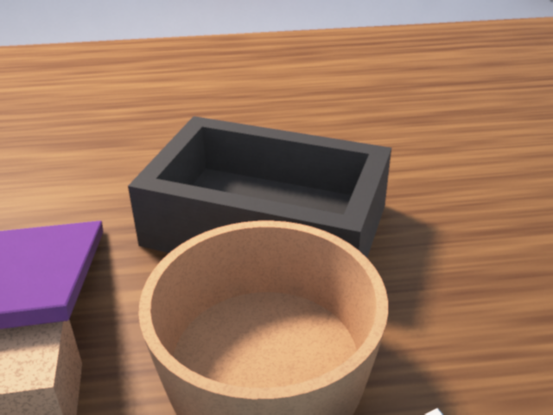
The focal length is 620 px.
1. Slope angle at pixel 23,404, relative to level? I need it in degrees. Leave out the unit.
90
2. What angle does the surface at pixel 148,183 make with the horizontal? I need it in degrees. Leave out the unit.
0
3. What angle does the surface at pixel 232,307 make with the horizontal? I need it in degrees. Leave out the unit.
0
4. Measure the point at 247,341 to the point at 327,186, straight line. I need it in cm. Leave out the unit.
9.9
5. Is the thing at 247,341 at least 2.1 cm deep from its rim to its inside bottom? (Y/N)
Y.
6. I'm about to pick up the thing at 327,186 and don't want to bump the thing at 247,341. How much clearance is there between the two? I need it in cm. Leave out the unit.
0.6
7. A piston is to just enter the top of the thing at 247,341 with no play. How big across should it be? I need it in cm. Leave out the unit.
7.4
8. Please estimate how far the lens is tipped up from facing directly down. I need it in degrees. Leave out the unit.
54
